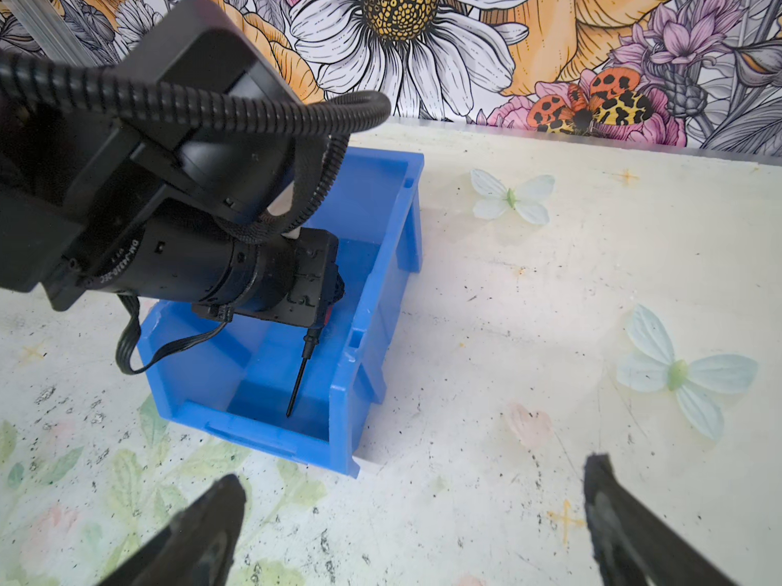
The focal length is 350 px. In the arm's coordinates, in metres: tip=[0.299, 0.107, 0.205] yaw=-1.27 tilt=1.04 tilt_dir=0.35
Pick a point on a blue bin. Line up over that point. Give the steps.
Blue bin: pixel (222, 387)
Spot straight below the gripper: (433, 514)
Gap right in the image ≈ -0.176 m
Gap up in the image ≈ 0.087 m
Image right, in the arm's axes = (cos(yaw), sin(yaw)) = (cos(-1.27), sin(-1.27)) = (0.296, -0.955)
Image up, in the arm's axes = (-sin(yaw), cos(yaw)) = (0.955, 0.296)
Move = gap right × image right + gap up × image up = -0.176 × (0.296, -0.955) + 0.087 × (0.955, 0.296) = (0.031, 0.194) m
Target = tip + move = (0.299, 0.107) + (0.031, 0.194) = (0.330, 0.301) m
Distance to move = √(0.031² + 0.194²) = 0.196 m
Lined up before moving (within 0.02 m)? 0.196 ≥ 0.02, so no
